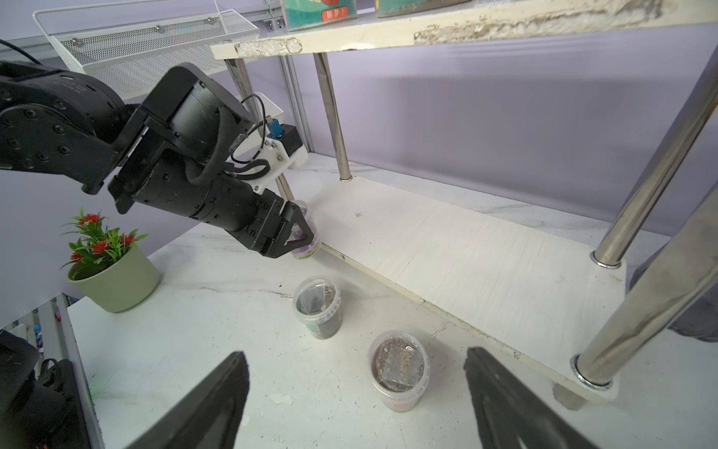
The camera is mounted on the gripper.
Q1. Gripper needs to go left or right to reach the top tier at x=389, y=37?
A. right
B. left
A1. A

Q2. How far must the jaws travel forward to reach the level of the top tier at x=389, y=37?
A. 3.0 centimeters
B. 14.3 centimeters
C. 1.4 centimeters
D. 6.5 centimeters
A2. B

